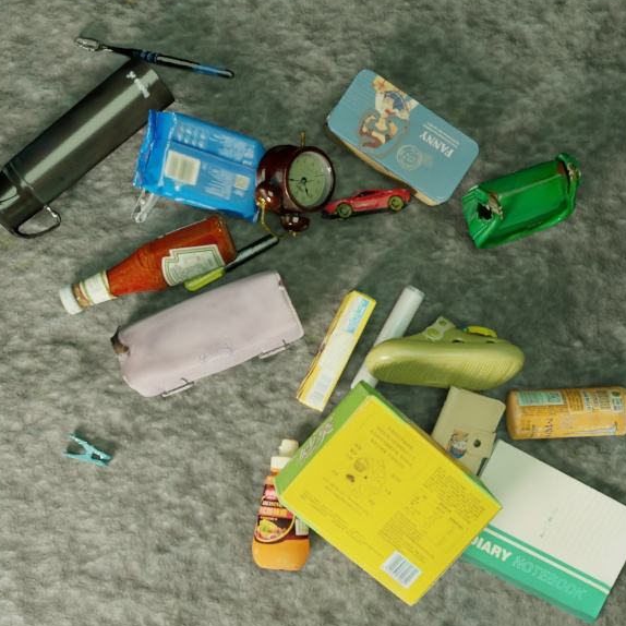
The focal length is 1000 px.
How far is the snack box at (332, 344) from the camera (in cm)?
115.1
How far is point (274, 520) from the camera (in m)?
1.129
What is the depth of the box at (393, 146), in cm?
117.3
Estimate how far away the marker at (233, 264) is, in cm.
117.8
